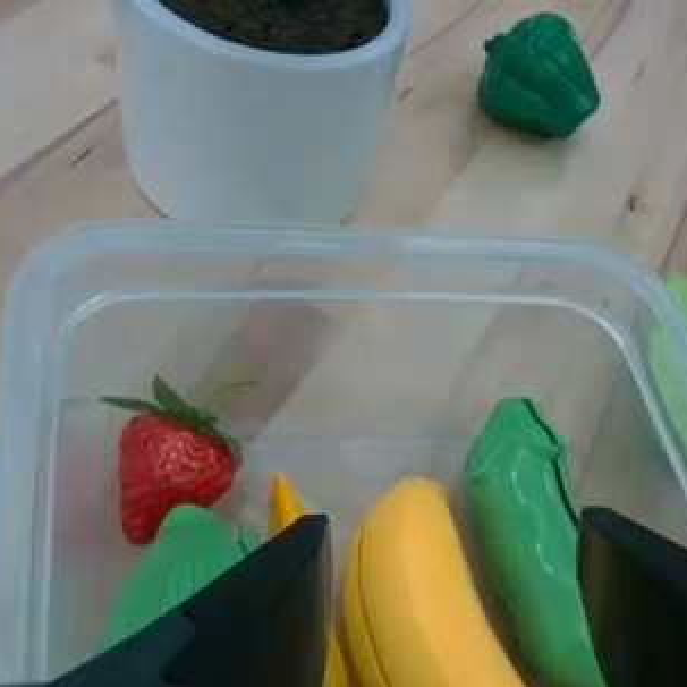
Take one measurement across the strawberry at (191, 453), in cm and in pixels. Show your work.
Actual span ~ 3.0 cm
Opposite edges: (119, 464), (236, 447)
Span in the image = sqrt((236 - 119)**2 + (464 - 447)**2) = 118 px
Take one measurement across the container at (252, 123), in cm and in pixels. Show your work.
Actual span ~ 8.7 cm
Opposite edges: (123, 112), (384, 112)
Span in the image = 384 - 123 = 261 px
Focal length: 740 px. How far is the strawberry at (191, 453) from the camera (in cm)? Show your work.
Depth = focal length * actual span / span in the image = 740 * 3.0 / 118 = 18.8 cm
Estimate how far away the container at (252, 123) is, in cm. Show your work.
Depth = focal length * actual span / span in the image = 740 * 8.7 / 261 = 24.7 cm
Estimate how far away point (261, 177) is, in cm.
24.4
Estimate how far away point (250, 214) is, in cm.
25.9
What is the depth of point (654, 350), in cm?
20.1
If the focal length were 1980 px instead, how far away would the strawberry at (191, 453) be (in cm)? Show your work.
Depth = focal length * actual span / span in the image = 1980 * 3.0 / 118 = 50.3 cm
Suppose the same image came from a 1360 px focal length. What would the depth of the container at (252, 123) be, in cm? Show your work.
Depth = focal length * actual span / span in the image = 1360 * 8.7 / 261 = 45.3 cm
